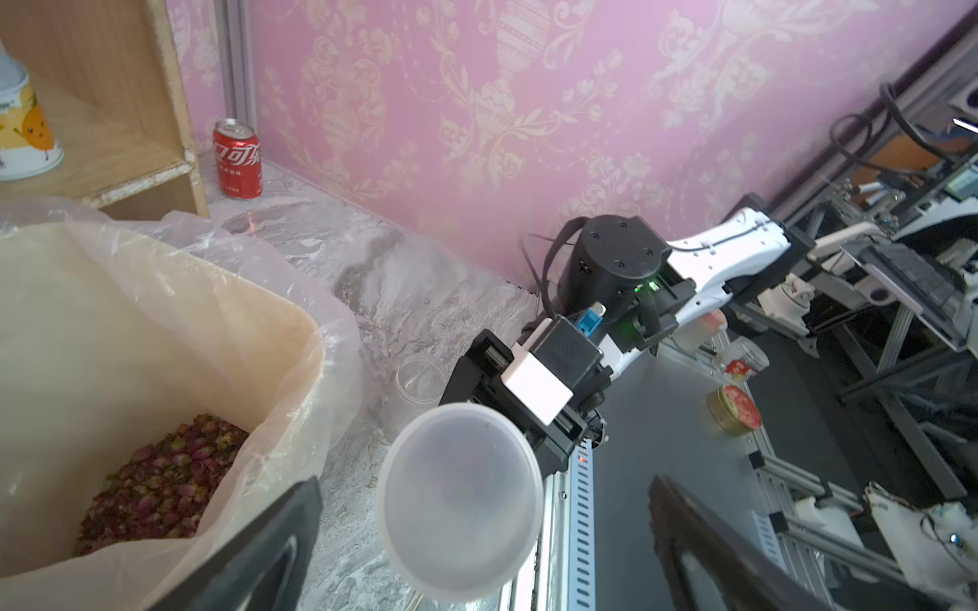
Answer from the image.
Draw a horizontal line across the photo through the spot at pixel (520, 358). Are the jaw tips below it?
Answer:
yes
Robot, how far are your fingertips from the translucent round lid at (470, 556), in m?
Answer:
about 0.035 metres
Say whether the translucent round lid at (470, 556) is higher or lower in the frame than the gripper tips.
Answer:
lower
